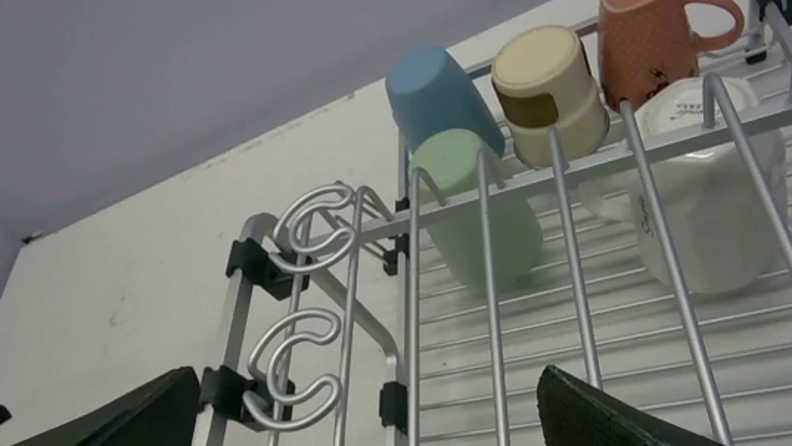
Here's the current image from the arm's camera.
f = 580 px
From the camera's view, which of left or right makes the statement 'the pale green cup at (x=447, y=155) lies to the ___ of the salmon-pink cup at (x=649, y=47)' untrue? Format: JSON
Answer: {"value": "right"}
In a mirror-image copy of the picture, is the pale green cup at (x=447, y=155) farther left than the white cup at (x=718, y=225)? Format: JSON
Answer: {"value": "no"}
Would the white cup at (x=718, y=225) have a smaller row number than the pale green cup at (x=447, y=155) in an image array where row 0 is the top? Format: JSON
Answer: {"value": "no"}
